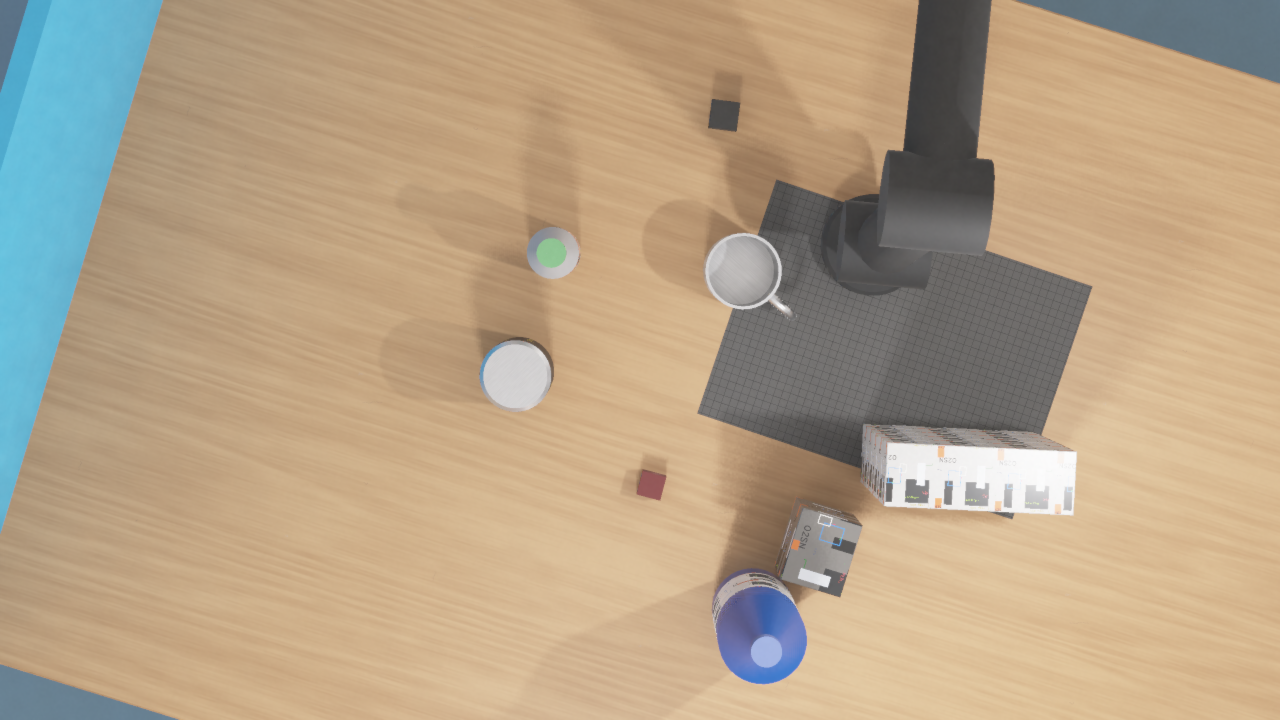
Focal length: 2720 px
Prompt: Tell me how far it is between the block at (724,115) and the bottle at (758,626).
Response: Around 56 cm

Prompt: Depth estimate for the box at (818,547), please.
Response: Around 280 cm

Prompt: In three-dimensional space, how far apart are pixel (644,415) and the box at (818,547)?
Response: Around 25 cm

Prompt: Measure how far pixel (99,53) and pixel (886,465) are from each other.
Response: Around 87 cm

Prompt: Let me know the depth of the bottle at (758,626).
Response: Around 265 cm

